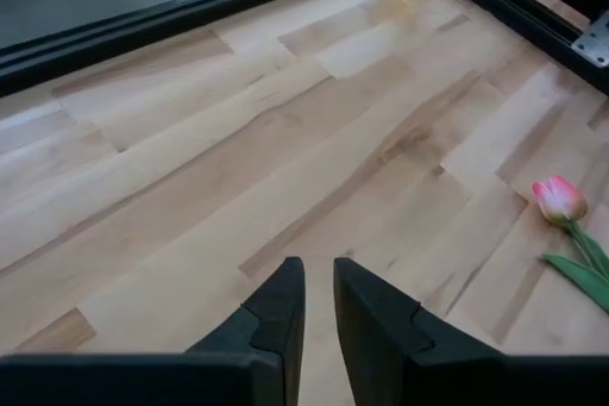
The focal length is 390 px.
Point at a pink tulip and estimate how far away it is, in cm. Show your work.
Location: (563, 204)
Edge pixels: (552, 177), (569, 220)
Size in the image = √((569 − 552)² + (220 − 177)²) = 46 px
Real size ≈ 4.2 cm
Distance from the camera = focal length × real size / size in the image = 390 × 4.2 / 46 = 35.6 cm
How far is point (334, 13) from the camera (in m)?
0.469
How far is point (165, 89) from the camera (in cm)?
34.7
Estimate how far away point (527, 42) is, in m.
0.542
